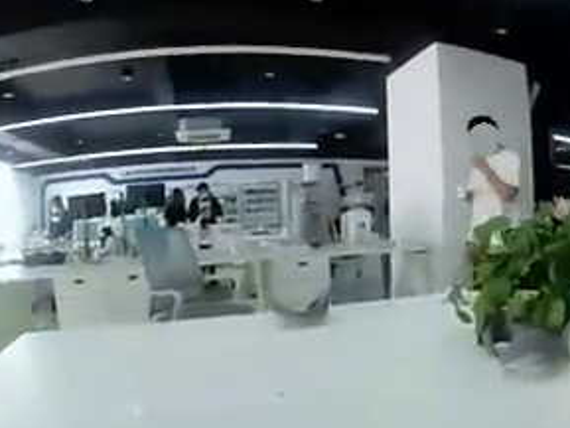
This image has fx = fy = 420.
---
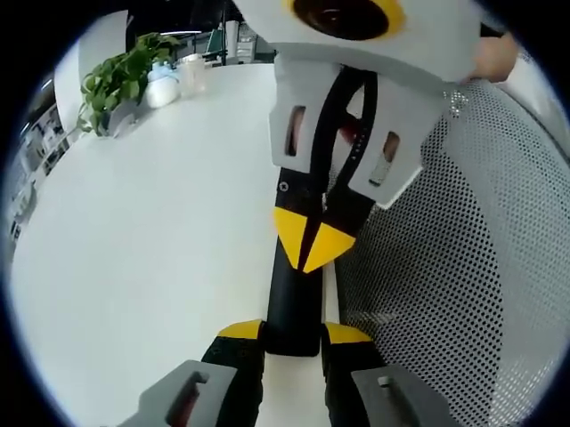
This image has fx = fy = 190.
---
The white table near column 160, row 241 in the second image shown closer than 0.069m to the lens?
No.
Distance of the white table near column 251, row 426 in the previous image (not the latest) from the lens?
0.53m.
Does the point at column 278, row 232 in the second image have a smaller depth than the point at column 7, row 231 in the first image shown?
Yes.
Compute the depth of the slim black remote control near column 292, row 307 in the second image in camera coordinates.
0.12m.
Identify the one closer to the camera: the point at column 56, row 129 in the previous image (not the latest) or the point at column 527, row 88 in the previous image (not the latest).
The point at column 527, row 88 in the previous image (not the latest).
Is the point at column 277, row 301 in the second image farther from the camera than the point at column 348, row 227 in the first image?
No.
